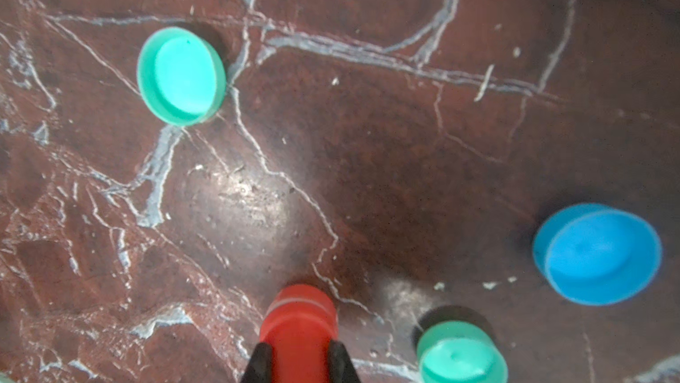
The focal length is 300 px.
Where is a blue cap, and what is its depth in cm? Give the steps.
Pixel: (596, 246)
Opposite edges: (581, 303), (610, 207)
Apparent size = √((610 - 581)² + (303 - 207)²) = 100 px
Actual size ≈ 2.7 cm
Distance = focal length · actual size / apparent size = 300 · 2.7 / 100 = 8.1 cm
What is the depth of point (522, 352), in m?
0.10
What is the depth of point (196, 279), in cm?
11.9
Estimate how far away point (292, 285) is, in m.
0.11
